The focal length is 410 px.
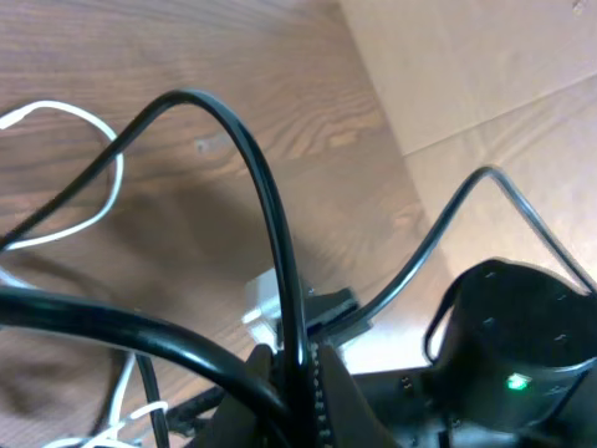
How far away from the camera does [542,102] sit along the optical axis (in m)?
0.719

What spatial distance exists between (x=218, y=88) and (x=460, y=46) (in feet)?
1.697

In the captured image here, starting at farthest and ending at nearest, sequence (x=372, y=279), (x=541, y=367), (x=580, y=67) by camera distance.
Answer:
(x=580, y=67), (x=372, y=279), (x=541, y=367)

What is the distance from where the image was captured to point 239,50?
1.767 ft

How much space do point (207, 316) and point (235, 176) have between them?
0.165 m

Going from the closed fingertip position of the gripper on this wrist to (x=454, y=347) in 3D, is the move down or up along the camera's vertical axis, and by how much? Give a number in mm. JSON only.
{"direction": "down", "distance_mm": 22}

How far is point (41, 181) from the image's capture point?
0.304 metres

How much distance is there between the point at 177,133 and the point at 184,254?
0.128 metres

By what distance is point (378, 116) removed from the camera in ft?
2.721

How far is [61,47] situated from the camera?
0.347 m

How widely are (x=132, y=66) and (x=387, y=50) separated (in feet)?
1.922

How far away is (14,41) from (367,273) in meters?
0.506

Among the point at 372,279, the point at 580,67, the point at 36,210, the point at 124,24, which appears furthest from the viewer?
the point at 580,67

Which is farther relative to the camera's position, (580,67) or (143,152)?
(580,67)

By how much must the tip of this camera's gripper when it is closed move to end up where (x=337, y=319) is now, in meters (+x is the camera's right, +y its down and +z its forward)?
(0.021, 0.014, 0.108)

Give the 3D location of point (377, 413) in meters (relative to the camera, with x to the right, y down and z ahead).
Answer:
(0.042, 0.100, 0.213)

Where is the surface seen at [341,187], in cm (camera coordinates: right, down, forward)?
(6.7, -5.8, 63.7)

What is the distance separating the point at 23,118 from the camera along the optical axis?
0.306 meters

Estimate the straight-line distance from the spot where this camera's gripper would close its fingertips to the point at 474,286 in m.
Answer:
0.126

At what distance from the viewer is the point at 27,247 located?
11.22 inches

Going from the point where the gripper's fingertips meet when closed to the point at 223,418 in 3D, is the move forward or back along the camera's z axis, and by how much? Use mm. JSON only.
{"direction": "back", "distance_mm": 33}

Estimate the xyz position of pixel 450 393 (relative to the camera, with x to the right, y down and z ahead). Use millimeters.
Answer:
(73, 81, 193)

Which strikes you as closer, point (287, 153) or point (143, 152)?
point (143, 152)

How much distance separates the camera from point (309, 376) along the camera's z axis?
85 millimetres

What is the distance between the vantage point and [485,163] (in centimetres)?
79.4

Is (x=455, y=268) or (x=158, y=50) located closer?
(x=158, y=50)

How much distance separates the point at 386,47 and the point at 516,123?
0.971 ft
